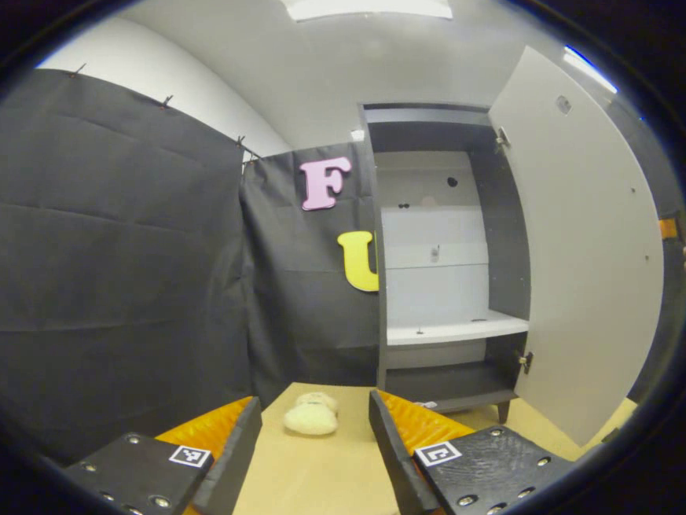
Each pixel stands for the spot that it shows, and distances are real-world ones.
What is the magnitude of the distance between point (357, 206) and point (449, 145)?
65.1 cm

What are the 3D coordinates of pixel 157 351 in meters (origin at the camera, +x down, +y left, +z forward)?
(0.384, 0.650, 0.655)

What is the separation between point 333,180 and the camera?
4.434 feet

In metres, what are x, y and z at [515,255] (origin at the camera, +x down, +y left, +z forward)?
(-0.008, -0.464, 0.554)

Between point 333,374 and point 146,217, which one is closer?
point 146,217

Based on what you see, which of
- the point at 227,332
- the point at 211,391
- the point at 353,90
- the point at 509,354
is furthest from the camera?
the point at 353,90

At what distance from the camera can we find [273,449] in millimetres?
447

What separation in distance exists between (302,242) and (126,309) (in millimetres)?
883

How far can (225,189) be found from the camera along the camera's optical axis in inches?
47.64

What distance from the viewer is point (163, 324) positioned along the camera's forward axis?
714 mm

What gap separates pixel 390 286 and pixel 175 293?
31.53 inches

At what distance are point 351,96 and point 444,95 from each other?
1.05 meters

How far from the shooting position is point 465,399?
47.9cm

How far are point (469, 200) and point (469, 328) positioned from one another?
1.654 ft

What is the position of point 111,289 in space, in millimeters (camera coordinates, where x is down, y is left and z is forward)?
(113, 724, 536)

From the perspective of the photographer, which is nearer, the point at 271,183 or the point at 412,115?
the point at 412,115

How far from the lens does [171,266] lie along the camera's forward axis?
810 millimetres

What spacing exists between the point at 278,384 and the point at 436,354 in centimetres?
82.4

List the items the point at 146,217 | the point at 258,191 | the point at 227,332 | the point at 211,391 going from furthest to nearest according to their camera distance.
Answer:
1. the point at 258,191
2. the point at 227,332
3. the point at 211,391
4. the point at 146,217

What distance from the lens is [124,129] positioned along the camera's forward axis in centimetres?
56.4

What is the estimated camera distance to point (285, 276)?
1.20 m

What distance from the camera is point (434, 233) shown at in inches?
31.12

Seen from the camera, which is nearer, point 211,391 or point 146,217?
point 146,217
